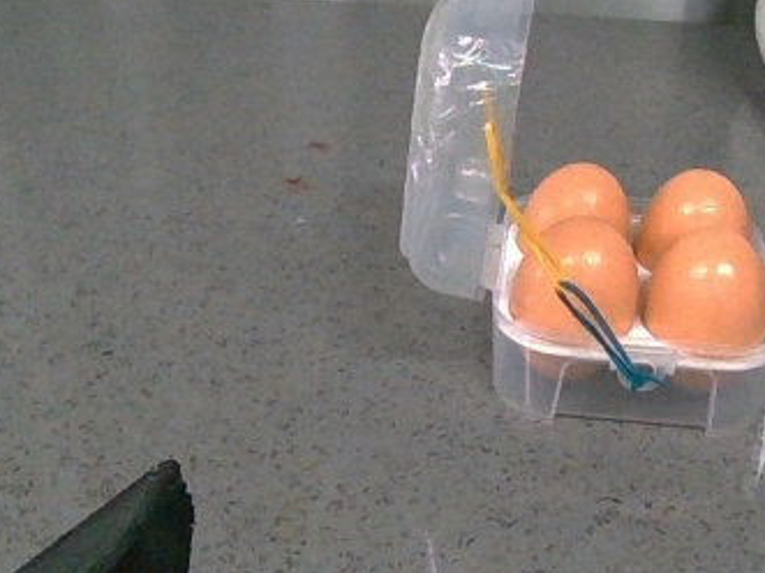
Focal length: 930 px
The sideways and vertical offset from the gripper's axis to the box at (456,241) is 0.017 meters left and 0.061 meters down.
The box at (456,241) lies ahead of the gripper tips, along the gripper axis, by 0.188 meters.
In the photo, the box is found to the left of the gripper.
